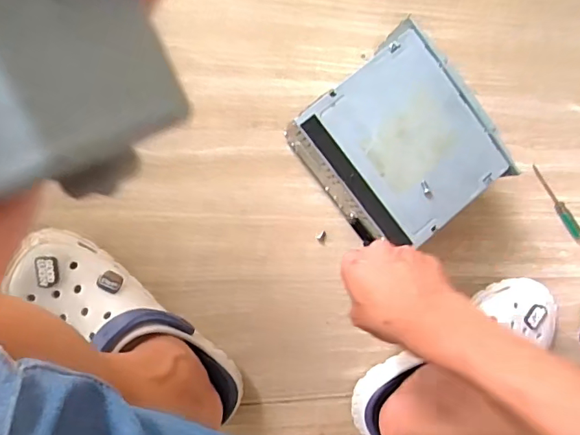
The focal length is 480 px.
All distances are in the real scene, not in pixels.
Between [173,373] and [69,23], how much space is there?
388mm

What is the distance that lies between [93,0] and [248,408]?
0.55 meters

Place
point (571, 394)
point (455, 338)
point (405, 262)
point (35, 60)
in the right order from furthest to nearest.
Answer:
point (405, 262) > point (455, 338) > point (571, 394) > point (35, 60)

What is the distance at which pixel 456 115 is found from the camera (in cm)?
46.4

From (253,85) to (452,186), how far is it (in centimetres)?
24.5

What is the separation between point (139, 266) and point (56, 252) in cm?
8.6

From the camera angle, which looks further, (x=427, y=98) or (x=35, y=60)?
(x=427, y=98)

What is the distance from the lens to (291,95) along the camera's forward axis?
1.801 ft

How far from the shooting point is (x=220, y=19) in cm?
53.3

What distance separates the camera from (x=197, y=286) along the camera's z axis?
544 mm

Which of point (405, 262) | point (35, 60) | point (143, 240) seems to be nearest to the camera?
point (35, 60)

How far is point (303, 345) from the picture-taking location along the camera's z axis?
0.57 metres

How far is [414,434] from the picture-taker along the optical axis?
486 millimetres

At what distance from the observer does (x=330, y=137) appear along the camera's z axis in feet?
1.49

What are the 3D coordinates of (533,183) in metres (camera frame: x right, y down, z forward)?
(0.301, -0.042, 0.583)

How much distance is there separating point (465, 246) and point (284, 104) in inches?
10.96

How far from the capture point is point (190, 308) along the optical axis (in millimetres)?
543

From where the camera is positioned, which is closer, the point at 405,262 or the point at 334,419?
the point at 405,262

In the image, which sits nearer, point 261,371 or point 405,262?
point 405,262

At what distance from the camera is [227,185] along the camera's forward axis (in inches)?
21.31

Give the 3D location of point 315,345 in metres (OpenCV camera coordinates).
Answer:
(0.030, 0.151, 0.565)

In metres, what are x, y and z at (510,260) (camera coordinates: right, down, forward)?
(0.273, 0.053, 0.583)
